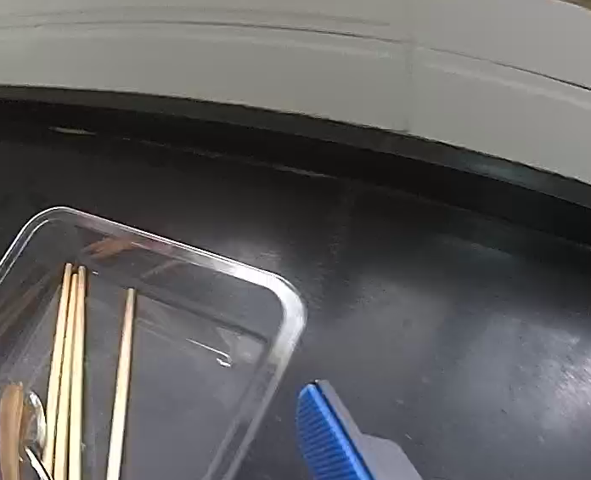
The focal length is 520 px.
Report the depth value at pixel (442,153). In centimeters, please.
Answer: Roughly 33.1 cm.
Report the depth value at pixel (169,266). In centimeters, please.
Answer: Roughly 31.7 cm.
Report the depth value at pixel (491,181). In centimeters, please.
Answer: Roughly 32.5 cm.
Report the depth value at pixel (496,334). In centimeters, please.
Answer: Roughly 30.7 cm.
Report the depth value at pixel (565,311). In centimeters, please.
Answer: Roughly 30.8 cm.
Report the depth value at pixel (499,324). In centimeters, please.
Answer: Roughly 31.0 cm.
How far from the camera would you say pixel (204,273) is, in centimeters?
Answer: Pixel (204,273) sits about 30.7 cm away.
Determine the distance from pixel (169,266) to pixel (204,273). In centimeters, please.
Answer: My estimate is 2.6 cm.
